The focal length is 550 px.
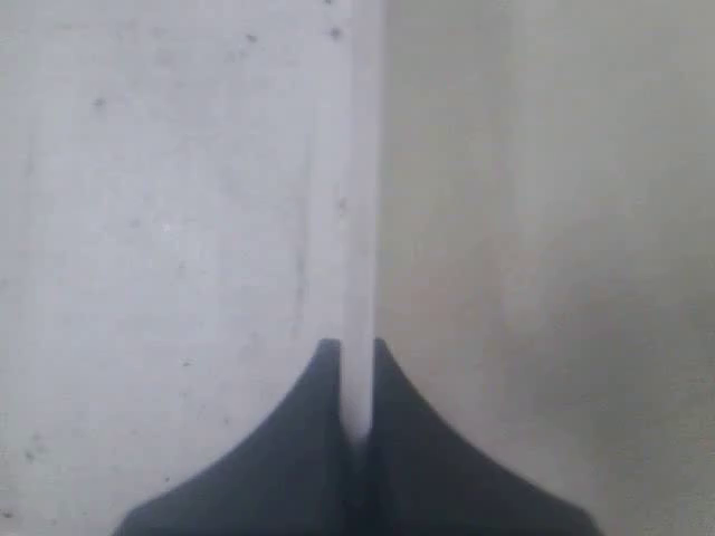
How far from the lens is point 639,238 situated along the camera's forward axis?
0.546 ft

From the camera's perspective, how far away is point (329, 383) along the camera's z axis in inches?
3.69

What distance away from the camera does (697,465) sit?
0.519 feet

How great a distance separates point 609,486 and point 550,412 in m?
0.026

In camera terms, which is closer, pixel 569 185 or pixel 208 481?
pixel 208 481

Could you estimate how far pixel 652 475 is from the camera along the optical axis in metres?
0.162

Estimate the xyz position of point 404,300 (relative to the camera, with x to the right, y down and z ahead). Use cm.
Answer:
(1.7, 2.0, 19.0)

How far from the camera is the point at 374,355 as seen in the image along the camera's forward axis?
10.9 cm

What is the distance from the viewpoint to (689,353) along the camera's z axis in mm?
160

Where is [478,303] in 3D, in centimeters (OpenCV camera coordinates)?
(4.1, 2.0, 18.2)

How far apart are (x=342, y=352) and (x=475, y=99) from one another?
0.368ft

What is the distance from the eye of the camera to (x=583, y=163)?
17.3cm

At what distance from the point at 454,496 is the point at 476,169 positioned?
0.453 feet

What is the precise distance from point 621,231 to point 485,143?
5.0cm

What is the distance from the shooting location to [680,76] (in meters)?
0.164

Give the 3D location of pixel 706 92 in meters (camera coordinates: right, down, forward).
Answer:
(0.102, -0.044, 0.162)

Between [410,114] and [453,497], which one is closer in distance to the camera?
[453,497]

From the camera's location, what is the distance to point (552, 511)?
56mm

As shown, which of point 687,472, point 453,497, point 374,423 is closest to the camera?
point 453,497

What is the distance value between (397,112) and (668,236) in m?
0.095

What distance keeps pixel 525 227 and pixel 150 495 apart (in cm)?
14.6

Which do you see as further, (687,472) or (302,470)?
(687,472)

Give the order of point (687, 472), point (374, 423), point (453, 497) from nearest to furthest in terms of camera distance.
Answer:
point (453, 497) → point (374, 423) → point (687, 472)
